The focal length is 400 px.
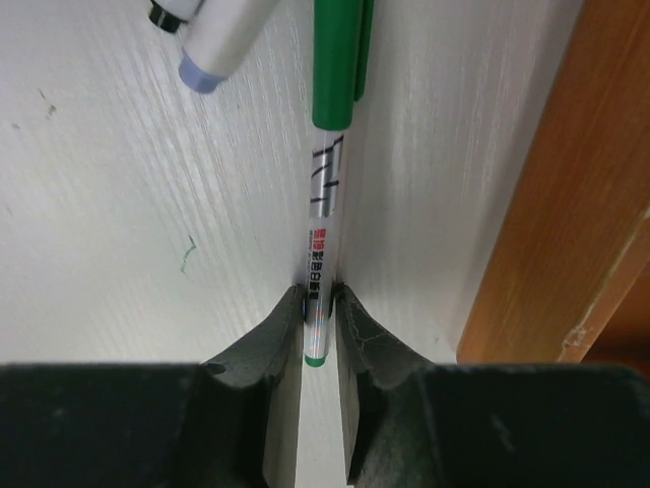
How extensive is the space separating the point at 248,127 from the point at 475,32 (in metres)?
0.066

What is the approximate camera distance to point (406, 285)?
15.0 cm

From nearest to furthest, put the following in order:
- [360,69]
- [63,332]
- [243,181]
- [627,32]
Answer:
[627,32] → [360,69] → [243,181] → [63,332]

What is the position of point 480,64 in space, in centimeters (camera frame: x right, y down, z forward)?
(4.2, -4.8, 10.6)

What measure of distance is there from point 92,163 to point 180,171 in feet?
0.086

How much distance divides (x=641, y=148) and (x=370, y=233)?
0.252 ft

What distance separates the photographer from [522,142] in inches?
4.66

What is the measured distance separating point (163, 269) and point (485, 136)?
0.385 feet

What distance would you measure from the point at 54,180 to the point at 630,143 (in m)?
0.153

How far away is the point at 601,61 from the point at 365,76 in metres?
0.055

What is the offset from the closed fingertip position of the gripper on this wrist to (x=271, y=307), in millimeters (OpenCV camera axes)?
(-19, 7, 6)

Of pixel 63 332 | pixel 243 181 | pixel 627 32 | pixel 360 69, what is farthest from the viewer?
pixel 63 332

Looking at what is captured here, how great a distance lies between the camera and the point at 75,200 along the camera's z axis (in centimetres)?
12.7

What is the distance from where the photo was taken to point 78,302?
0.152 m

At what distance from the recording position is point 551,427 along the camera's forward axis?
32mm

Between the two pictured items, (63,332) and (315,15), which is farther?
(63,332)

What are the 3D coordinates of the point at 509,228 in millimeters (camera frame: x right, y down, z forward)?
(61, -6, 130)

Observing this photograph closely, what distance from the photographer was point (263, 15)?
3.71 inches

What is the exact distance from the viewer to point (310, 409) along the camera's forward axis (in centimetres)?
19.6

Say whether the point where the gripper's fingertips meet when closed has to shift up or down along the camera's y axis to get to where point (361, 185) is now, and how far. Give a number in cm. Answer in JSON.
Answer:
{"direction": "up", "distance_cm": 3.6}

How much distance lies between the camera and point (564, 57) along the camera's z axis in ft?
0.339

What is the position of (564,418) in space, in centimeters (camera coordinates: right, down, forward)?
(2.0, 1.4, 3.2)

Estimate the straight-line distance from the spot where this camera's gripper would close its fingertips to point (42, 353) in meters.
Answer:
0.125

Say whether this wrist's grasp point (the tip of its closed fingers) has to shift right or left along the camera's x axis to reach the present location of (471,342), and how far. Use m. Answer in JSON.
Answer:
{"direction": "right", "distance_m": 0.061}

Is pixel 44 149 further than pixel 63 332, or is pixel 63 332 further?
pixel 63 332

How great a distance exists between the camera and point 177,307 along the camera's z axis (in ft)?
0.507
